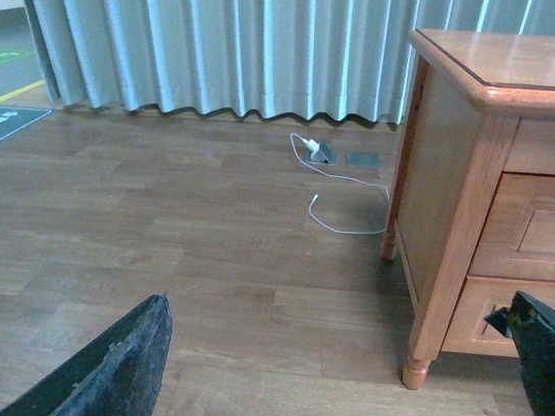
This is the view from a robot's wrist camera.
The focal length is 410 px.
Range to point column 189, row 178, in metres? 1.339 m
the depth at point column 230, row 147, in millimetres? 1558 mm
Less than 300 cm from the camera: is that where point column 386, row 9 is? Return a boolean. true
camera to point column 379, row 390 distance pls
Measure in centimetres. 67.4 cm
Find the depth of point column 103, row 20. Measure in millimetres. 1673 mm
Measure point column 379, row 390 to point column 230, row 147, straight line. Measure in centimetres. 108.9 cm
